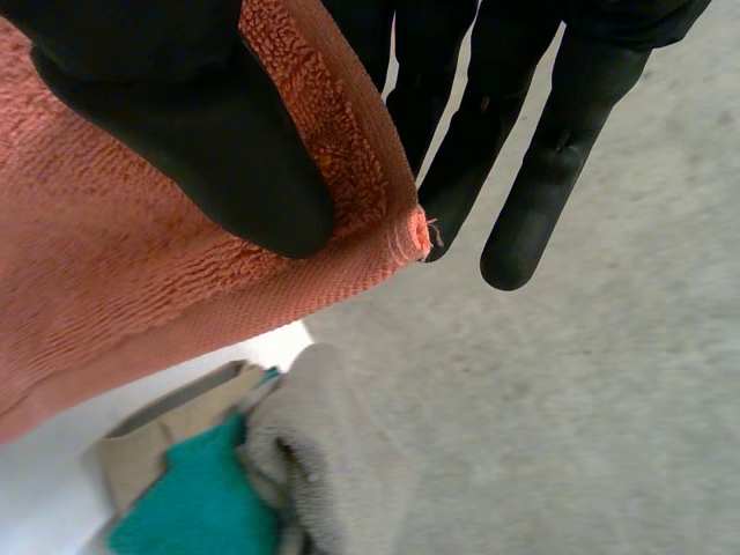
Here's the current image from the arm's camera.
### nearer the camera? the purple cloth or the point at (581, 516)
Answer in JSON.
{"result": null}

